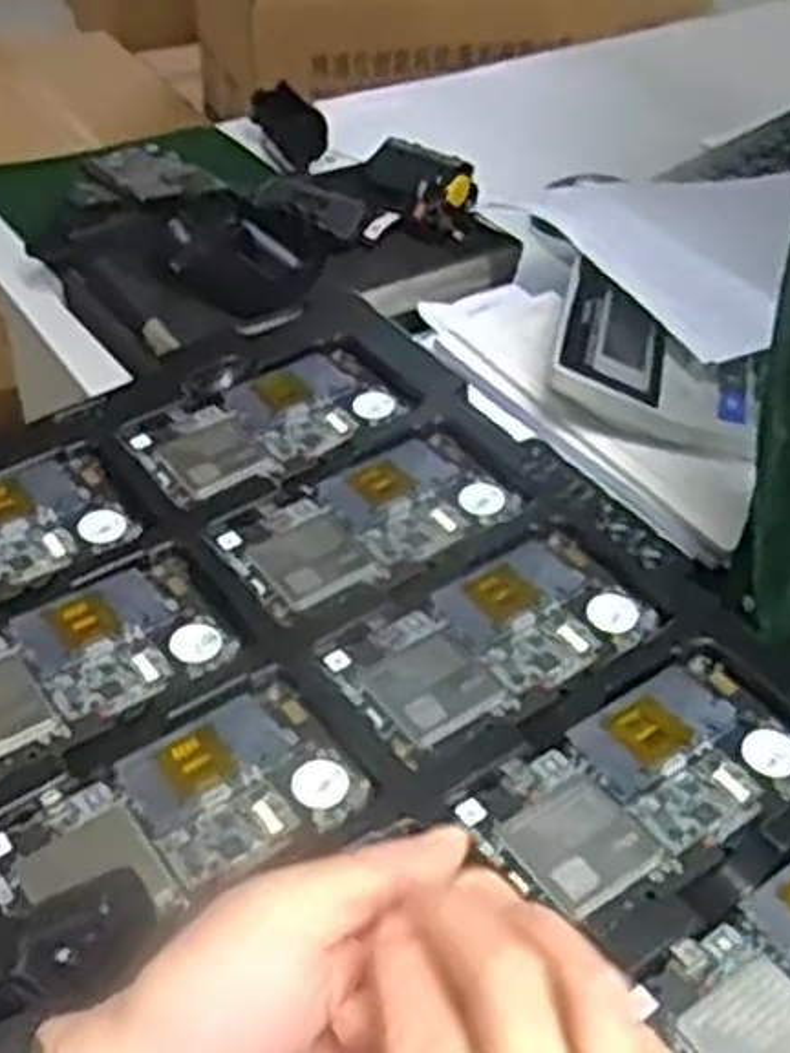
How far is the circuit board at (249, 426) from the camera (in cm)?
57.0
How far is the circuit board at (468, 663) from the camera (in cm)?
47.6
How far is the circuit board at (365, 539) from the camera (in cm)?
52.6
